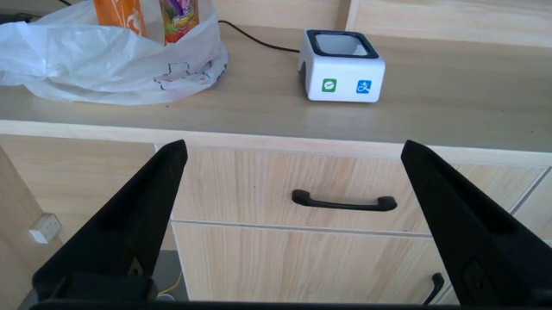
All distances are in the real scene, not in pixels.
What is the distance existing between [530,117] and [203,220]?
480 mm

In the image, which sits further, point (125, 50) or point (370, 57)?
point (370, 57)

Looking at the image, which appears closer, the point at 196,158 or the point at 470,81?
the point at 196,158

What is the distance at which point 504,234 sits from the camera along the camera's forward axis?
0.079 metres

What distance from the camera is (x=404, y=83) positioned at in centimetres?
46.0

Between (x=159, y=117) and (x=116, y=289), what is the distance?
29.1 centimetres

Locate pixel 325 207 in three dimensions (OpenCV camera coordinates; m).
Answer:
(0.059, 0.054, 0.351)

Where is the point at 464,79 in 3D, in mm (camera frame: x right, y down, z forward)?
(331, -150, 500)

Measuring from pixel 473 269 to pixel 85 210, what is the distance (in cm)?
129.6

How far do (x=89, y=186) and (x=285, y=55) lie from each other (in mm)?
881

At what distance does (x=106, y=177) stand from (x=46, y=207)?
1.131ft

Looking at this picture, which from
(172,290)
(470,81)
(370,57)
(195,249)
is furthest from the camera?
(172,290)

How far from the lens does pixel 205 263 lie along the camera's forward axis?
46.2 centimetres

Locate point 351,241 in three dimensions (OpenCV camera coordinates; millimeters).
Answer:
(108, 114, 418)

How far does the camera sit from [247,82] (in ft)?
1.369

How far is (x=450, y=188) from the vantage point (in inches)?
3.79

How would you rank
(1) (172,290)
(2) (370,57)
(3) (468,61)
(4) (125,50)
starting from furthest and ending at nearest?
(1) (172,290) > (3) (468,61) > (2) (370,57) > (4) (125,50)

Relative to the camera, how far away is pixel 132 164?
92.8cm

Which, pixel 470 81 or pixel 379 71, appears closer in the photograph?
pixel 379 71

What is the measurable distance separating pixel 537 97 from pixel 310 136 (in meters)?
0.417

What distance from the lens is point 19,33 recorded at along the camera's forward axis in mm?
240

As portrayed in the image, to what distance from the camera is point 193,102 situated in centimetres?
35.7

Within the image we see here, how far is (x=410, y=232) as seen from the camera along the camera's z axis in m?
0.407
